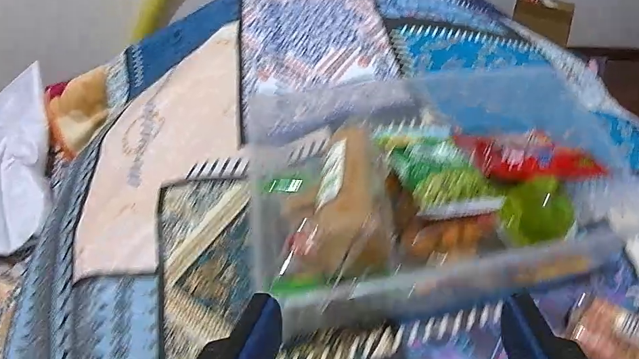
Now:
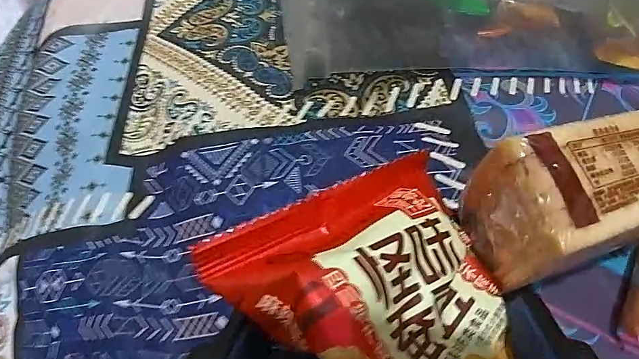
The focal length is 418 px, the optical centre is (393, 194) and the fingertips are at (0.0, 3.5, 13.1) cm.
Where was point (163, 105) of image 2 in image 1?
[190, 358]
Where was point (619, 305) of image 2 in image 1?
out of view
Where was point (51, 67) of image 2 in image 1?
[92, 311]
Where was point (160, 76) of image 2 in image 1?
[182, 331]
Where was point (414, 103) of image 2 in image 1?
[368, 354]
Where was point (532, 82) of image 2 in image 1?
[459, 316]
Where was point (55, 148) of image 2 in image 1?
out of view
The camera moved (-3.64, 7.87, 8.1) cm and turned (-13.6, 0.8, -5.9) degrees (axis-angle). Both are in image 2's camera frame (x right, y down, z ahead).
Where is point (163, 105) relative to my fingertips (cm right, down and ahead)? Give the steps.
Same point in image 1: (190, 358)
Lens distortion: too large to triangulate
Estimated depth: about 17.6 cm
Right of the camera: about -11.1 cm
Down from the camera: about -4.3 cm
Offset = (right, down, depth) - fingertips = (-11.1, -4.3, 17.6) - (0.0, 3.5, 13.1) = (-11.1, -7.8, 4.5) cm
Would closing now pinch that exact spot? no
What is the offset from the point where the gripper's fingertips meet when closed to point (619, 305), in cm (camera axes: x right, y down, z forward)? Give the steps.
Same point in image 1: out of view, so can't triangulate
Estimated depth: about 14.1 cm
Right of the camera: about 8.8 cm
Down from the camera: about 4.3 cm
Offset = (right, down, depth) - fingertips = (8.8, 4.3, 14.1) - (0.0, 3.5, 13.1) = (8.8, 0.8, 1.0) cm
Would closing now pinch that exact spot? no
